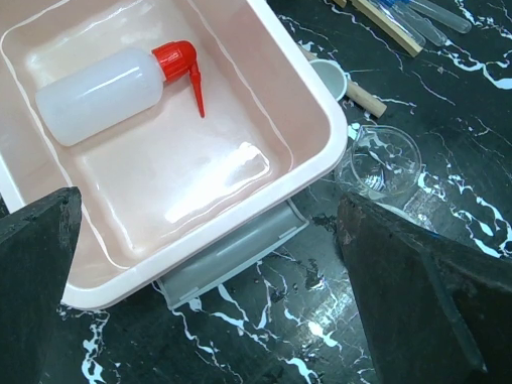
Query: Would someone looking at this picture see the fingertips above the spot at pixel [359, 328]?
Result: yes
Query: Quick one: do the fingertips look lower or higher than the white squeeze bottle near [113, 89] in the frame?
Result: lower
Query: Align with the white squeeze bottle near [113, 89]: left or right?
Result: left
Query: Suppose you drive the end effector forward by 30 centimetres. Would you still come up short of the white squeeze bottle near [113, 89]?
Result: no
